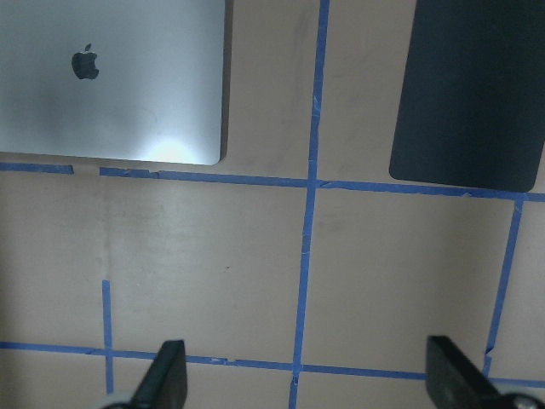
Of the spot at pixel (255, 74) and the spot at pixel (179, 316), the more distant from the viewpoint is the spot at pixel (179, 316).
From where the picture was taken, the spot at pixel (12, 395) is about 0.533 m away.
As far as I can tell, the spot at pixel (70, 45) is 0.426 m from the camera.
A straight line from the spot at pixel (255, 74) to the spot at pixel (339, 371) would be 0.377 m long.
Comparing how far the spot at pixel (254, 19) and the spot at pixel (339, 371) are from the camera, the farther is the spot at pixel (339, 371).
Along the camera's viewing axis, the spot at pixel (452, 50) is 0.419 m out.
